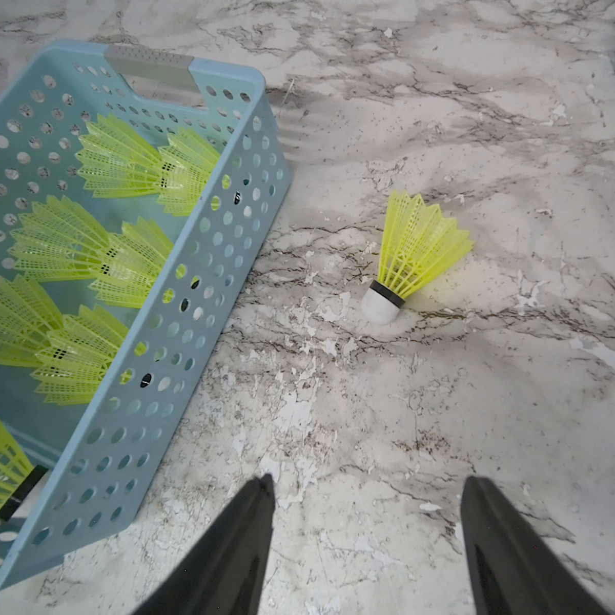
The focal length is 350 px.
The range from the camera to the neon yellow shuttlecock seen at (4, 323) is twenty-three centimetres.
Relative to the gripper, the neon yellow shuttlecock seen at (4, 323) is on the left.
